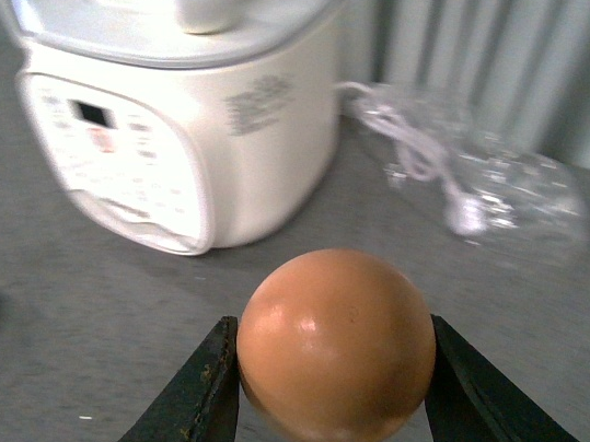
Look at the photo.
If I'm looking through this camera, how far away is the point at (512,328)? approximately 297 millimeters
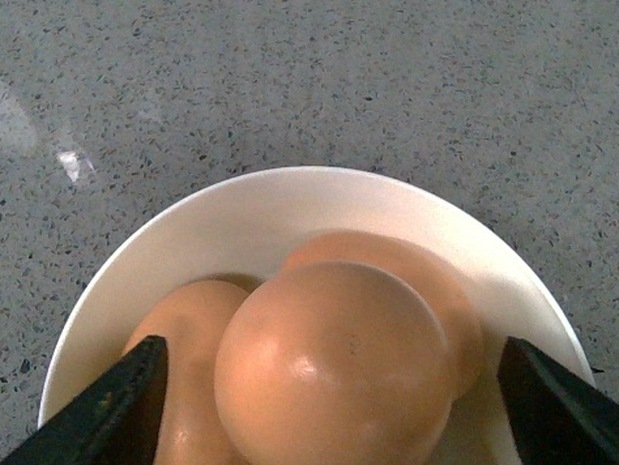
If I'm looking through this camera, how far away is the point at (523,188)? approximately 195 millimeters
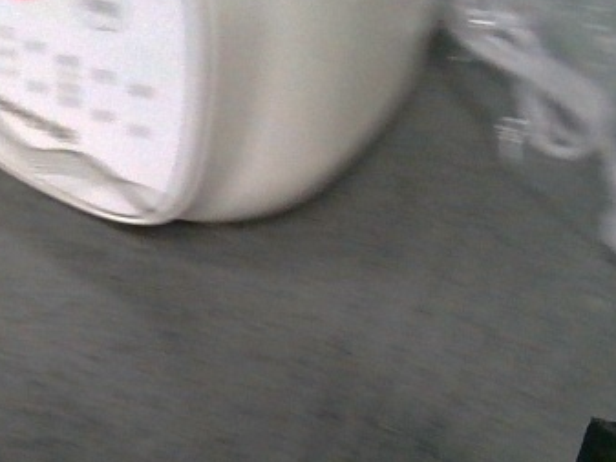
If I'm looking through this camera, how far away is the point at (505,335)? approximately 312 millimeters
